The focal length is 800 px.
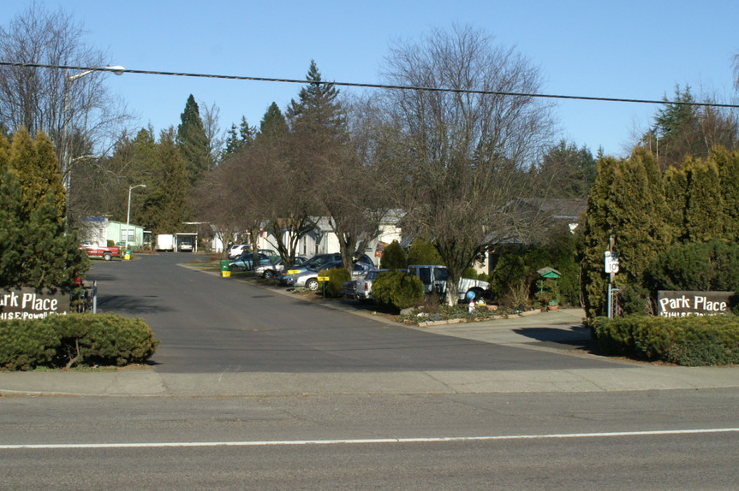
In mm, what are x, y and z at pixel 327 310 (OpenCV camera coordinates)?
(-1770, 2726, 33814)

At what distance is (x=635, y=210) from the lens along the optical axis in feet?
67.4

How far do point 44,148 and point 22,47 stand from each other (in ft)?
24.4

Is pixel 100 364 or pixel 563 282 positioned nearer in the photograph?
pixel 100 364

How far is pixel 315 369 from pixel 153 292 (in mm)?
25625

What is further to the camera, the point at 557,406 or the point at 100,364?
the point at 100,364

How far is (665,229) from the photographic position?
20418 mm

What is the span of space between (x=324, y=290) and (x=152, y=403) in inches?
1054

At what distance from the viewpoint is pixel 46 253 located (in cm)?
1603

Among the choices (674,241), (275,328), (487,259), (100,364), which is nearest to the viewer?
(100,364)

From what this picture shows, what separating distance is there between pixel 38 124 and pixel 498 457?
20331 mm

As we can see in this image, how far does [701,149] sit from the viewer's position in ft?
171

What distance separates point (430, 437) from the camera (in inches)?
387

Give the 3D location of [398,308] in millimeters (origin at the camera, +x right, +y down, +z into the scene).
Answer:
(1148, 2492, 31827)

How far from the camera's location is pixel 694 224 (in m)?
20.5

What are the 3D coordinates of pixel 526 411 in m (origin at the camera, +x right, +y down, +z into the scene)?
(2.35, 2.50, 12.07)

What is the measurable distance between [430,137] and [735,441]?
66.2ft

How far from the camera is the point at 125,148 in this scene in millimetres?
40059

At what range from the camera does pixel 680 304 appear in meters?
19.2

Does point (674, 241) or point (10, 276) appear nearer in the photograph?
point (10, 276)

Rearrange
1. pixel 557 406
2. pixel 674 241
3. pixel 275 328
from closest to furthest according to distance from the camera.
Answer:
1. pixel 557 406
2. pixel 674 241
3. pixel 275 328

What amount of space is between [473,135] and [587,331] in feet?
26.4

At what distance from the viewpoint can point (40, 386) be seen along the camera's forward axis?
12.7m
